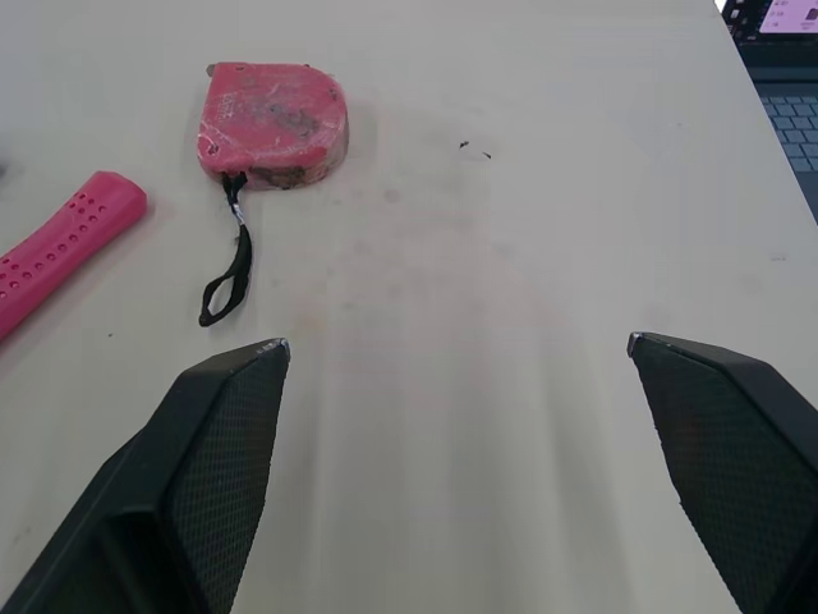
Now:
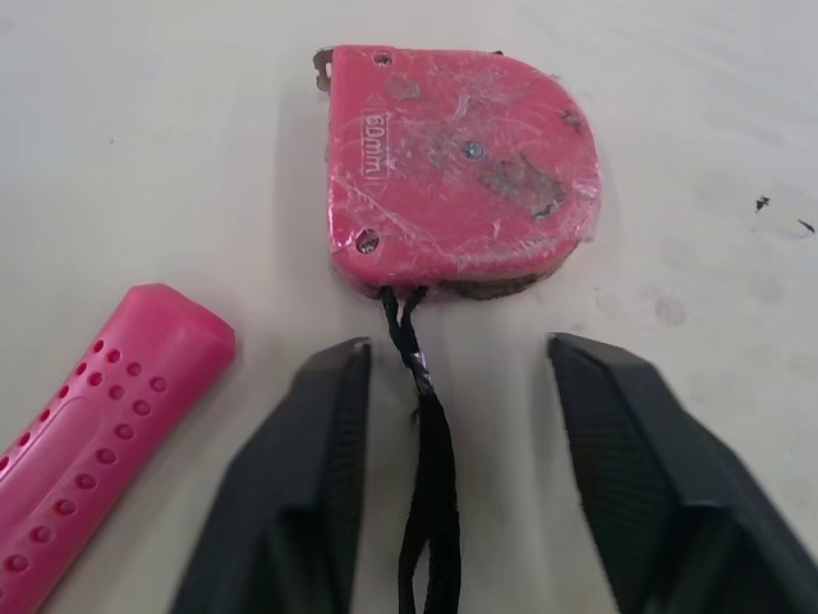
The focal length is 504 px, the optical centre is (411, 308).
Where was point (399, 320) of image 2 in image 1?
[232, 192]
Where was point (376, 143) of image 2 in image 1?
[226, 106]
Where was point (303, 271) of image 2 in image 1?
[190, 175]
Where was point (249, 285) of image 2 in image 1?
[160, 180]
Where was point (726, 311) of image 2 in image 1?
[426, 196]
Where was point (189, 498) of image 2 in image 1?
[115, 268]
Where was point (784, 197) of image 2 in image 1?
[478, 141]
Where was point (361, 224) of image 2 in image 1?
[210, 141]
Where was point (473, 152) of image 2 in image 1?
[275, 109]
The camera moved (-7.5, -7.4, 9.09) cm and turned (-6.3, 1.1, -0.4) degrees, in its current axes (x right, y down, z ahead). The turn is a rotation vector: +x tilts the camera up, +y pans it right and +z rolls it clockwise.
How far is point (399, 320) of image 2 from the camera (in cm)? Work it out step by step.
Same point in image 1: (232, 192)
Lens distortion: small
With the camera's turn undone = (232, 192) rotated by (6.3, -1.1, 0.4) degrees = (216, 129)
Shift in y = 129 - 320 = -191 px
Pixels from centre = 129 - 308 = -179 px
Depth = (focal length * move down - pixels from centre * move ahead) / shift = (504 * (-7.4) - (-179) * 9.09) / (-191) = (-3729.6 - (-1627.11)) / (-191) = -2102.49 / (-191) = 11.0 cm
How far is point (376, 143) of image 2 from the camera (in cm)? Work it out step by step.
Same point in image 1: (226, 106)
Lens distortion: small
With the camera's turn undone = (226, 106) rotated by (6.3, -1.1, 0.4) degrees = (206, 35)
Shift in x = 206 - 376 = -170 px
Pixels from centre = 206 - 411 = -205 px
Depth = (focal length * move right - pixels from centre * move ahead) / shift = (504 * (-7.5) - (-205) * 9.09) / (-170) = (-3780 - (-1863.45)) / (-170) = -1916.55 / (-170) = 11.3 cm
